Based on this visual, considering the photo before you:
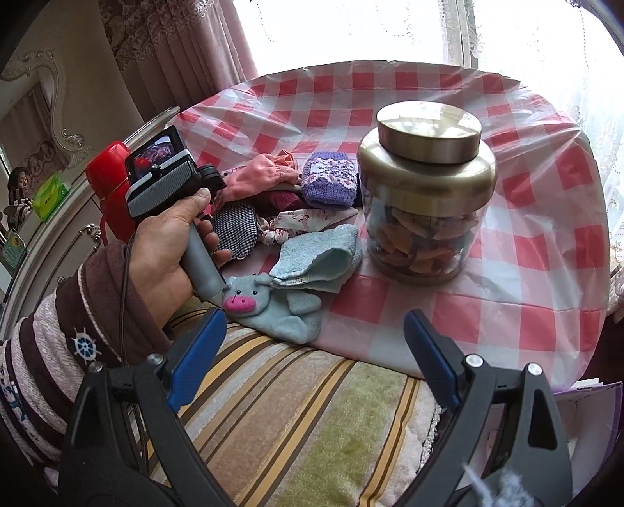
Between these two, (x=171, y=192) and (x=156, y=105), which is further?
(x=156, y=105)

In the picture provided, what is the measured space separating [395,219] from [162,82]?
85.0 centimetres

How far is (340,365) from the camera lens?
0.198 m

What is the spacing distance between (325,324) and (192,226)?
17.1cm

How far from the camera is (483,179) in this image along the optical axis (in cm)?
15.0

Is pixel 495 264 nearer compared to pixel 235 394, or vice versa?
pixel 235 394

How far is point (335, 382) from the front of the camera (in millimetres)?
173

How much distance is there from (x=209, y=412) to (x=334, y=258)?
186 mm

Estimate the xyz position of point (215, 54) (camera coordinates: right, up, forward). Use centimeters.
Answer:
(-29.2, 55.1, 49.3)

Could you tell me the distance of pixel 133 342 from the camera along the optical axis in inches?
5.38

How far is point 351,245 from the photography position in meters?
0.251

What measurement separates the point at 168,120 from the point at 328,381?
72.6 centimetres

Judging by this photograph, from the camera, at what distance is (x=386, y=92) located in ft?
1.594

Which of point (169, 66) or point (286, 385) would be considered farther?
point (169, 66)

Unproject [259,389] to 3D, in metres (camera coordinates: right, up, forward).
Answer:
(-0.044, -0.114, 0.158)

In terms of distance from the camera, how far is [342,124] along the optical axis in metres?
0.534

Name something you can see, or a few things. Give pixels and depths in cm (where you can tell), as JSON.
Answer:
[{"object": "grey pig toy", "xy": [269, 308], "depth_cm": 25.9}, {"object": "gold-lidded glass jar", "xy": [425, 194]}, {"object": "pale blue towel", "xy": [320, 257], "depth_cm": 24.8}, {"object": "tabletop", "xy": [527, 312]}, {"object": "striped cushion", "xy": [312, 421], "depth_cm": 13.5}, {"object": "purple knitted sock", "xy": [332, 179], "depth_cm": 31.8}]

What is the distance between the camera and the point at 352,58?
0.533 m
